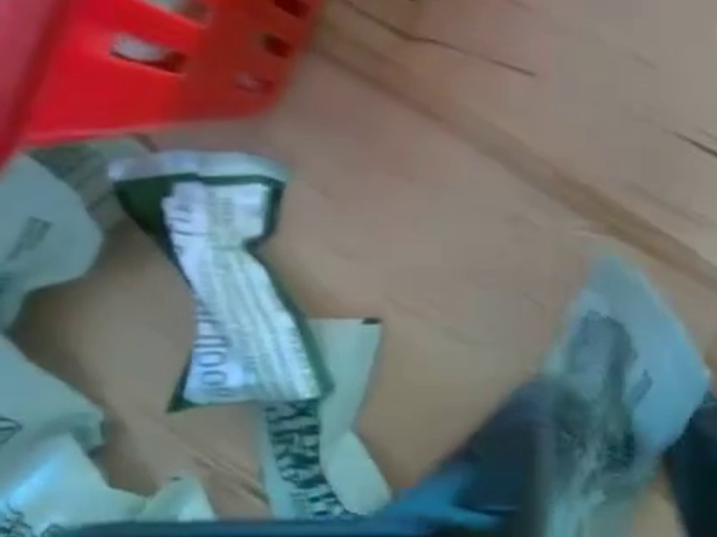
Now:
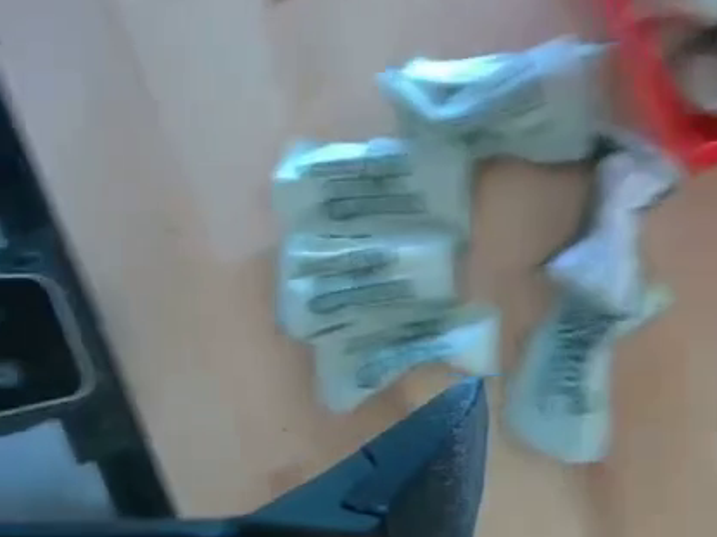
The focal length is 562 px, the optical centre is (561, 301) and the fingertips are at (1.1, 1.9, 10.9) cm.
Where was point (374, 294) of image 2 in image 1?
out of view
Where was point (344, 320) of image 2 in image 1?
out of view
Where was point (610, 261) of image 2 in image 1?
[244, 344]
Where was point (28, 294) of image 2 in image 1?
out of view
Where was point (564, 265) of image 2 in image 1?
[193, 391]
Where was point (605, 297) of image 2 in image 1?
[276, 386]
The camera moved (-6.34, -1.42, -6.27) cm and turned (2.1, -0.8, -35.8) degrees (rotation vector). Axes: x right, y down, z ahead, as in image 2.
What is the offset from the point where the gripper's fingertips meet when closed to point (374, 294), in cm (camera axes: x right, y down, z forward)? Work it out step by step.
Match in image 1: out of view, so can't triangulate
Estimated depth: about 16.8 cm
Right of the camera = (x - centre x) * depth / focal length = (374 - 561) * 16.8 / 562 = -5.6 cm
Down from the camera = (y - centre y) * depth / focal length = (294 - 301) * 16.8 / 562 = -0.2 cm
From the fingertips = (right, down, depth) - fingertips = (-5.6, -0.2, 16.8) - (1.1, 1.9, 10.9) = (-6.7, -2.1, 5.9) cm
If I closed now, would that point be between the fingertips? no
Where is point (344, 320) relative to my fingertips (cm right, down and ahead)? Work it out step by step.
Match in image 1: out of view, so can't triangulate
Estimated depth: about 16.9 cm
Right of the camera = (x - centre x) * depth / focal length = (344 - 561) * 16.9 / 562 = -6.5 cm
Down from the camera = (y - centre y) * depth / focal length = (320 - 301) * 16.9 / 562 = 0.6 cm
From the fingertips = (right, down, depth) - fingertips = (-6.5, 0.6, 16.9) - (1.1, 1.9, 10.9) = (-7.6, -1.3, 6.0) cm
If I closed now, would that point be between the fingertips? no
